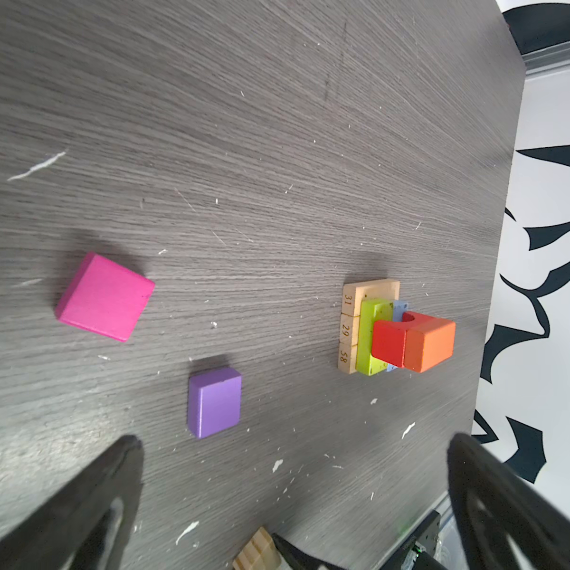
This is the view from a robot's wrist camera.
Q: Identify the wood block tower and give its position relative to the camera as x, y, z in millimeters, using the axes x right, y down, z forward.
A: 81, 48, 257
